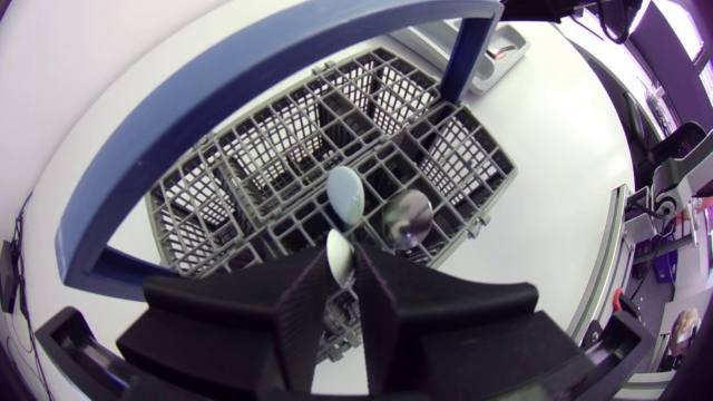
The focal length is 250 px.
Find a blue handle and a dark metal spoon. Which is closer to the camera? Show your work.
Blue handle: pixel (223, 67), depth ≈ 4.2 cm
Dark metal spoon: pixel (407, 214), depth ≈ 11.6 cm
Compare the depths: 4.2 < 11.6
Closer: blue handle
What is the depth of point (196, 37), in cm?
37.8
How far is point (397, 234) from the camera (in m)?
0.12
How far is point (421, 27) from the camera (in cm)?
36.9
